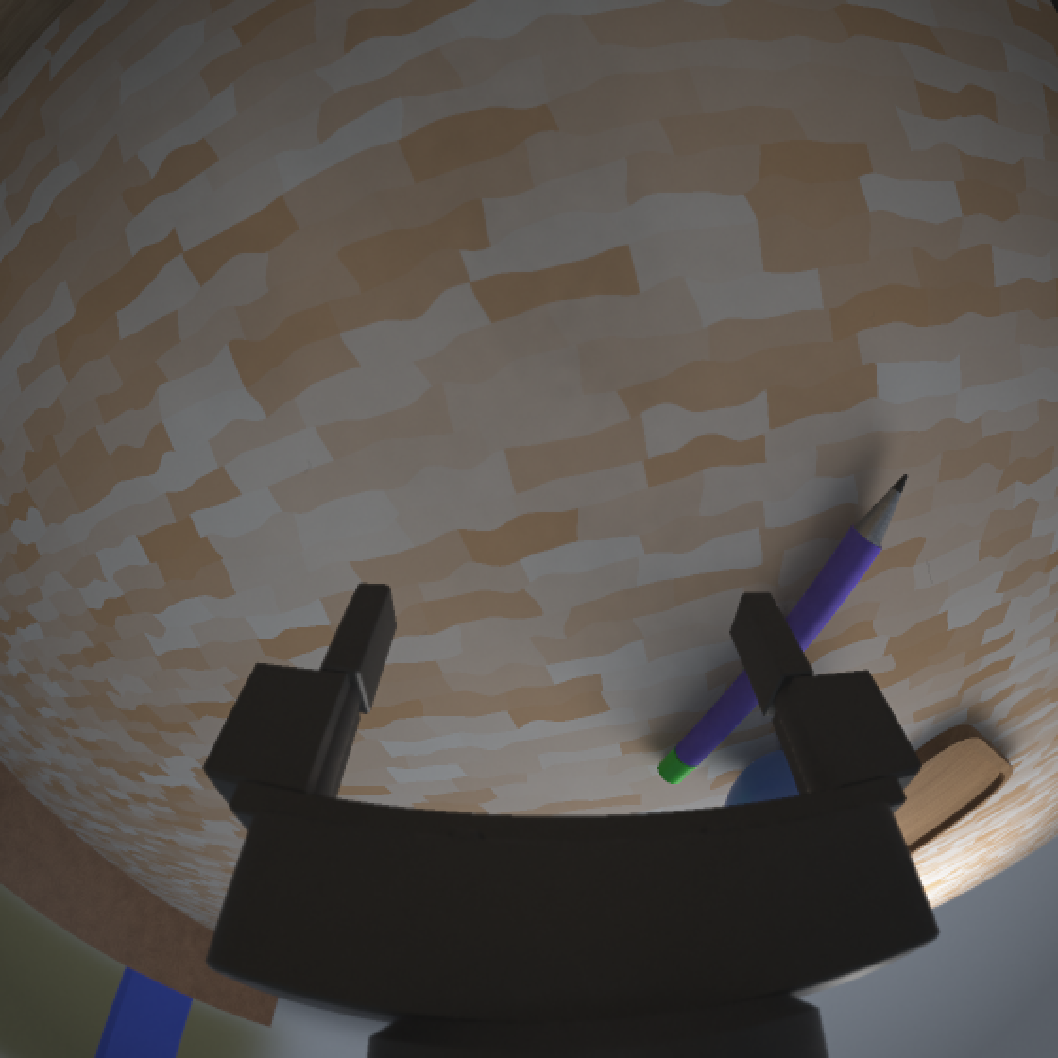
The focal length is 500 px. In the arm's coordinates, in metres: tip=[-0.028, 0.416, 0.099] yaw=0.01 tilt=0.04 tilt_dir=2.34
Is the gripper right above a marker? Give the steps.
Marker: pixel (802, 622)
Spot straight below the gripper: (565, 539)
Error right in the image: about 0.078 m
Error up in the image: about -0.021 m
Image right, in the arm's axes = (cos(yaw), sin(yaw)) = (cos(0.01), sin(0.01)) = (1.000, 0.010)
Image up, in the arm's axes = (-sin(yaw), cos(yaw)) = (-0.010, 1.000)
Move = error right * image right + error up * image up = 0.078 * (1.000, 0.010) + (-0.021) * (-0.010, 1.000) = (0.078, -0.020) m
Target = tip + move = (-0.028, 0.416) + (0.078, -0.020) = (0.050, 0.396) m
Length of the move = sqrt(0.078^2 + (-0.020)^2) = 0.081 m
Lined up (within 0.02 m)? 0.081 >= 0.02, so no
